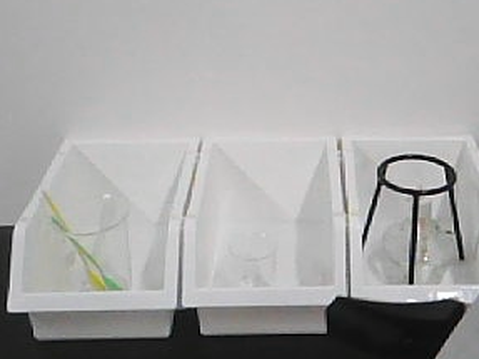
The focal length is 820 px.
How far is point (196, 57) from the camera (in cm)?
90.6
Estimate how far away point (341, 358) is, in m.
0.452
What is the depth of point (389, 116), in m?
0.942
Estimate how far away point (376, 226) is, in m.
0.973
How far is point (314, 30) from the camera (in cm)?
90.1
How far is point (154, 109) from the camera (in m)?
0.930
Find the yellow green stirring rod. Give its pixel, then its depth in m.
(100, 278), 0.861 m
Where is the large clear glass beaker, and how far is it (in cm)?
(97, 232), 96.0 cm
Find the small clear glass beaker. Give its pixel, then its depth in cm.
(257, 251), 92.0 cm
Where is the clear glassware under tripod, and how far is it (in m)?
(386, 252), 0.919 m
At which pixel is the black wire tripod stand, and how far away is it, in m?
(418, 176), 0.957 m
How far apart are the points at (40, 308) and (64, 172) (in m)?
0.180
